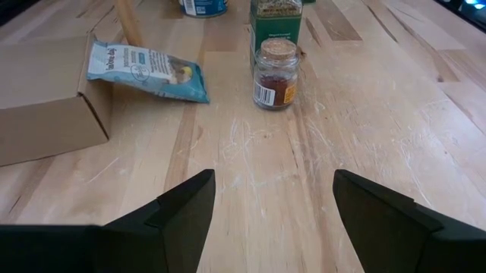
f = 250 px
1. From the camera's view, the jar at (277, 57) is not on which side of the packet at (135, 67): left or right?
left
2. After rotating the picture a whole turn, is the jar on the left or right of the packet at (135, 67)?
right
